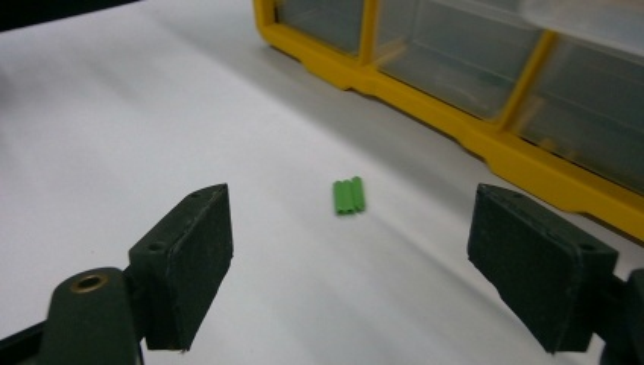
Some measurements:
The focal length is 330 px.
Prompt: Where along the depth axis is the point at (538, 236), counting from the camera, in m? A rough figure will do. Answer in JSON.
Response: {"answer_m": 0.07}

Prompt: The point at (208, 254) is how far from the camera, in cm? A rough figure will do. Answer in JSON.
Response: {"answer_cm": 8}

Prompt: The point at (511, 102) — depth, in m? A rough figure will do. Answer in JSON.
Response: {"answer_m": 0.20}

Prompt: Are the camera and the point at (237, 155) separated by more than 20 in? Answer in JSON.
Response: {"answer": false}

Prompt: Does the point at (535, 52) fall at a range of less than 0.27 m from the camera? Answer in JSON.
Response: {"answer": true}

